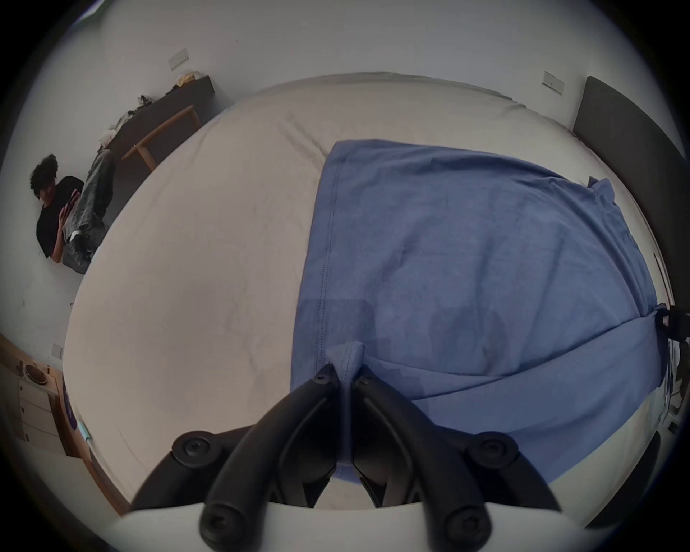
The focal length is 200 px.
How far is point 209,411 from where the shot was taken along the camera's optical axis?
10.8cm

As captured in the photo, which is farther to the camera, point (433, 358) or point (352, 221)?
point (352, 221)

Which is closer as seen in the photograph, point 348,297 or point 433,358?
point 433,358

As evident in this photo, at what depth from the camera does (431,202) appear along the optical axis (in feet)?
0.591

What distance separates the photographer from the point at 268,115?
1.281 feet

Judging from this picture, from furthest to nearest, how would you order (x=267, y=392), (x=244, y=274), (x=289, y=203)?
1. (x=289, y=203)
2. (x=244, y=274)
3. (x=267, y=392)

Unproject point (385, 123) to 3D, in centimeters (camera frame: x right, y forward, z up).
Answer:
(6.9, 28.3, 26.4)

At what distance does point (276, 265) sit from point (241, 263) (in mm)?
37

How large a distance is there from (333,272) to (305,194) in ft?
0.337

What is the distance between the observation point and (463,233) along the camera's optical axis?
159 mm

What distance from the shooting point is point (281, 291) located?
150 mm

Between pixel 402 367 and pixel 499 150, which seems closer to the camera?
pixel 402 367

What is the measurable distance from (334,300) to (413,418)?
94mm

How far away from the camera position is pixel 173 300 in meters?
0.157

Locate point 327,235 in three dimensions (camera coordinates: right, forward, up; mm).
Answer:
(-15, 170, 35)

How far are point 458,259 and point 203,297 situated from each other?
0.726ft

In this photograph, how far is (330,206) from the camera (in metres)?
0.188

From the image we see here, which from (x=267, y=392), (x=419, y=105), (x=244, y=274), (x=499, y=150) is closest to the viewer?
(x=267, y=392)

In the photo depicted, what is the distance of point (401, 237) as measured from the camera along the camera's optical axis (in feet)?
0.533

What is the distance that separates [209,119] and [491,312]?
5.460 feet

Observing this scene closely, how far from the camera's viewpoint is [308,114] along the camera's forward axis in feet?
1.134

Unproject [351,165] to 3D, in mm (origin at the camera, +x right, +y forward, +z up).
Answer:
(7, 220, 132)

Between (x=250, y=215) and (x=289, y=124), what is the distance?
268 mm
